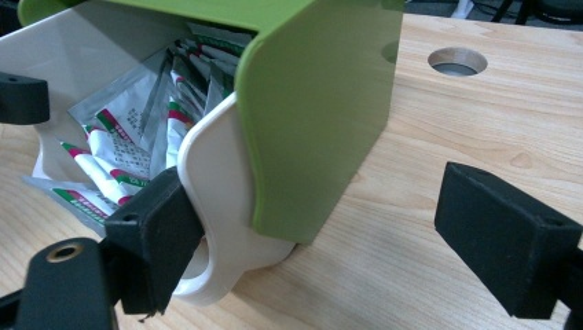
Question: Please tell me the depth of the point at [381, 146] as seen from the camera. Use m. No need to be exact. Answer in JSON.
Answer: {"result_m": 0.22}

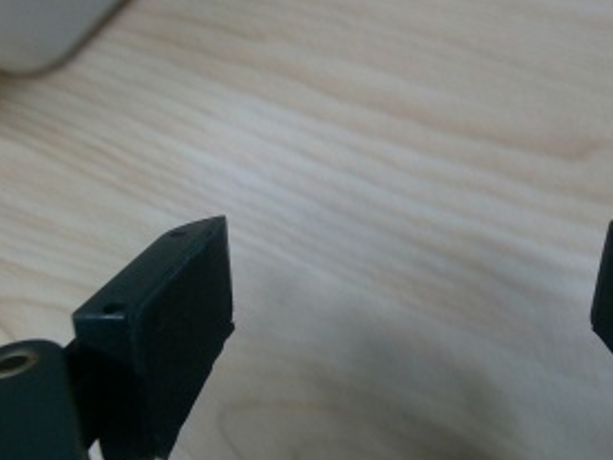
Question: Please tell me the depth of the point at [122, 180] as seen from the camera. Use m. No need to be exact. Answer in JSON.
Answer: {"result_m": 0.17}

